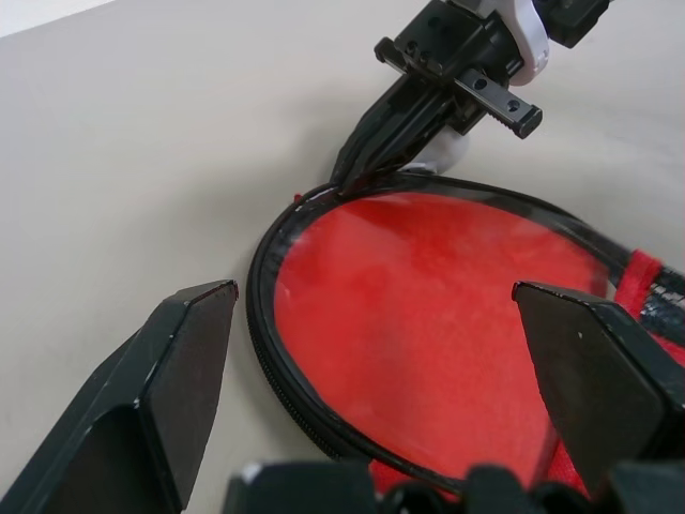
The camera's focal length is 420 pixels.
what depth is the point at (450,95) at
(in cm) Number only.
21.2

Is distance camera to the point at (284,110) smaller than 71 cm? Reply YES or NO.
YES.

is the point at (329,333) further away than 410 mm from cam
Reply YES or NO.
NO.

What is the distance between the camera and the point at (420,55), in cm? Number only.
20.4

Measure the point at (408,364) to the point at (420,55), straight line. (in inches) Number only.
5.8

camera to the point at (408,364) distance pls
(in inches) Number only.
7.3

